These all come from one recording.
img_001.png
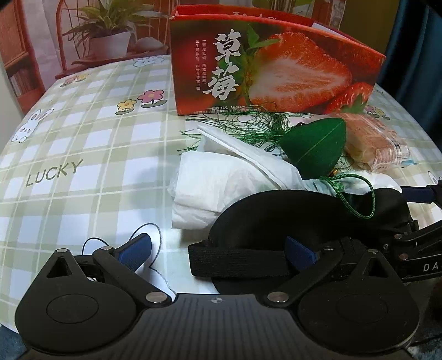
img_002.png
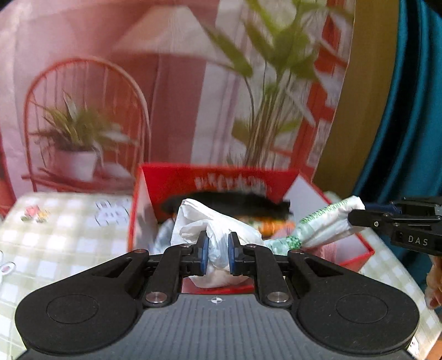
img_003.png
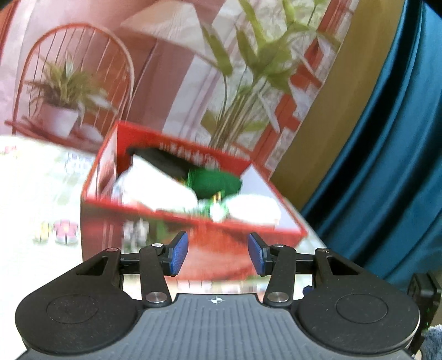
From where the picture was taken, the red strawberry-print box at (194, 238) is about 21 centimetres away.
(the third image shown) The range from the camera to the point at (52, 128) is 44 centimetres.
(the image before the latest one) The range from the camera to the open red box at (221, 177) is 35 centimetres.
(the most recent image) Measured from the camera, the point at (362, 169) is 65 centimetres away.
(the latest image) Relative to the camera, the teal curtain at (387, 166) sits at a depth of 46 centimetres.
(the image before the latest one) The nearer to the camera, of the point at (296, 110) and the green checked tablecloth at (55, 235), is the green checked tablecloth at (55, 235).
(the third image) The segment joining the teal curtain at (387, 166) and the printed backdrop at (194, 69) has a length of 64 centimetres.
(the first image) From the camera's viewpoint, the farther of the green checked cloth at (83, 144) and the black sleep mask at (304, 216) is the green checked cloth.
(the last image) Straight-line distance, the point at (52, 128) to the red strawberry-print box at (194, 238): 58 centimetres.
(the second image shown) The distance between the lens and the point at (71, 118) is 40 centimetres.
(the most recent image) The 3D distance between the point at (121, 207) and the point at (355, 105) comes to 82 centimetres.
